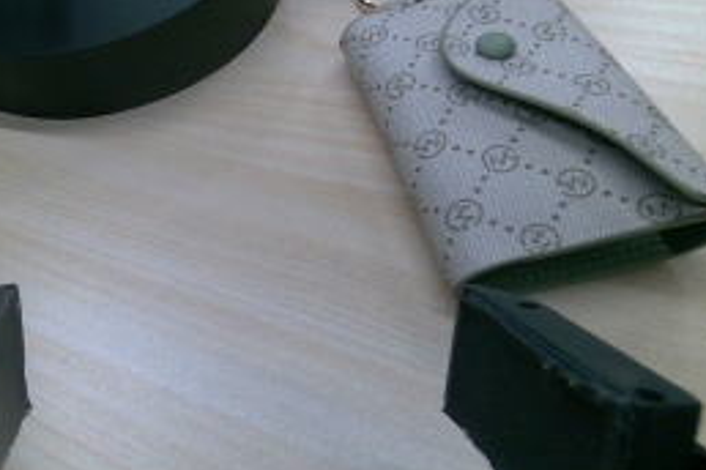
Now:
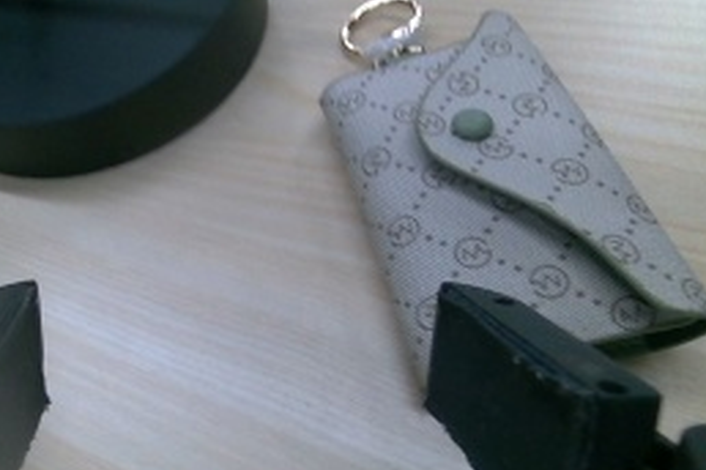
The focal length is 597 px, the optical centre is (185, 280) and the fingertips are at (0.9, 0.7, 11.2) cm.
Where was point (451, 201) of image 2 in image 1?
[477, 115]
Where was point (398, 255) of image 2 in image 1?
[425, 166]
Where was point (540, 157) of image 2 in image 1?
[562, 72]
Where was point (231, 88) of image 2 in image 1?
[252, 36]
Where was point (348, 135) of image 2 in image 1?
[371, 65]
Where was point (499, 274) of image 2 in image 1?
[527, 178]
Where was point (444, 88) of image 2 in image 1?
[466, 17]
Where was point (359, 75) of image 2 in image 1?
[381, 14]
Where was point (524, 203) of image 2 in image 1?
[550, 111]
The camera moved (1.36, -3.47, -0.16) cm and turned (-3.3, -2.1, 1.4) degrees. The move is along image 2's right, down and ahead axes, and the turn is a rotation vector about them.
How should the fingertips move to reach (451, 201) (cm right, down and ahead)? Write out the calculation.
In image 1: (477, 115)
Lens distortion: small
Without the rotation = (477, 115) rotated by (3.3, 2.1, -1.4) degrees = (506, 66)
Parallax in y = 66 - 201 = -135 px
Pixels from centre = 66 - 280 = -214 px
Depth = (focal length * move down - pixels from centre * move ahead) / parallax = (597 * (-3.47) - (-214) * (-0.16)) / (-135) = (-2071.59 - 34.24) / (-135) = -2105.83 / (-135) = 15.6 cm
Right of the camera = (x - centre x) * depth / focal length = (451 - 185) * 15.6 / 597 = 7.0 cm
Down from the camera = (y - centre y) * depth / focal length = (201 - 280) * 15.6 / 597 = -2.1 cm
Offset = (right, down, depth) - fingertips = (7.0, -2.1, 15.6) - (0.9, 0.7, 11.2) = (6.1, -2.8, 4.4) cm
Would closing now pinch that exact spot? no
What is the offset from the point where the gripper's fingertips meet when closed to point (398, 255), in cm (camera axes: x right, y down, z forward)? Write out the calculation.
In image 1: (425, 166)
Lens distortion: small
Without the rotation = (425, 166) rotated by (3.3, 2.1, -1.4) degrees = (451, 122)
Parallax in y = 122 - 255 = -133 px
Pixels from centre = 122 - 280 = -158 px
Depth = (focal length * move down - pixels from centre * move ahead) / parallax = (597 * (-3.47) - (-158) * (-0.16)) / (-133) = (-2071.59 - 25.28) / (-133) = -2096.87 / (-133) = 15.8 cm
Right of the camera = (x - centre x) * depth / focal length = (398 - 185) * 15.8 / 597 = 5.6 cm
Down from the camera = (y - centre y) * depth / focal length = (255 - 280) * 15.8 / 597 = -0.7 cm
Offset = (right, down, depth) - fingertips = (5.6, -0.7, 15.8) - (0.9, 0.7, 11.2) = (4.7, -1.4, 4.6) cm
Would closing now pinch that exact spot? no
